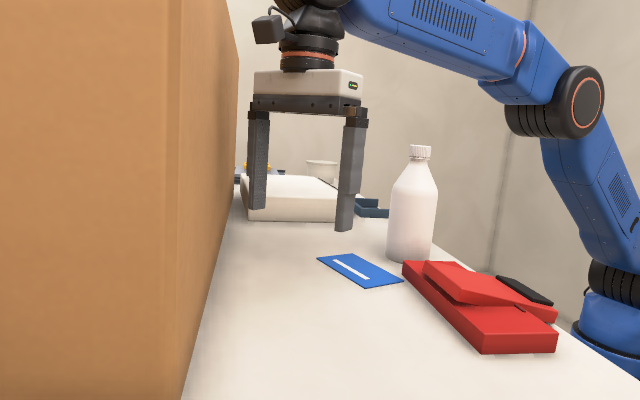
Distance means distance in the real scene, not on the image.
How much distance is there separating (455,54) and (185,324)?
0.466 meters

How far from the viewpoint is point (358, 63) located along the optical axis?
234.1cm

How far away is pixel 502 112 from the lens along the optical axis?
2.556 m

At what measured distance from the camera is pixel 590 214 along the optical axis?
0.805 m

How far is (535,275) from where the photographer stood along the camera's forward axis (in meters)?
2.312

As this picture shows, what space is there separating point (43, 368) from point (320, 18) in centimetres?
39.2

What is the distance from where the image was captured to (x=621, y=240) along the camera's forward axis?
818 mm

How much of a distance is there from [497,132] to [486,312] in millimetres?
2448

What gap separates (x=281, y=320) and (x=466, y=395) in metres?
0.181

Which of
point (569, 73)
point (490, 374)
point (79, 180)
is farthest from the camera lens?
point (569, 73)

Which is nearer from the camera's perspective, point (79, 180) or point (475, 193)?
point (79, 180)

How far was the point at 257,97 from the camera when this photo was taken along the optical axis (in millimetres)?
485

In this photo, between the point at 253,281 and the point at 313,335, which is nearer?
the point at 313,335

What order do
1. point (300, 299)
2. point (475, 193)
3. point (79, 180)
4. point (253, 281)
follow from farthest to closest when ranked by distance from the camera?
point (475, 193)
point (253, 281)
point (300, 299)
point (79, 180)

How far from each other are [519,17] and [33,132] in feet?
9.392

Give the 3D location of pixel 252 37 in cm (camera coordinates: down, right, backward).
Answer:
(-91.1, -37.9, -221.5)

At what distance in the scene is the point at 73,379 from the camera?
0.761ft

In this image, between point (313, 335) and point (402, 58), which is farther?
point (402, 58)

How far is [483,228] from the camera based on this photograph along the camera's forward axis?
2.695 metres

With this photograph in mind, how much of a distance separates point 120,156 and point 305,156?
219.4 centimetres

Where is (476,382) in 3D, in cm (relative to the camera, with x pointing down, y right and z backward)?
(15.0, 12.8, -32.4)

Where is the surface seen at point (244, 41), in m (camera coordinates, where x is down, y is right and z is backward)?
(-0.888, -0.423, -2.212)

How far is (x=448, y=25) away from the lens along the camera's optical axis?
509 millimetres
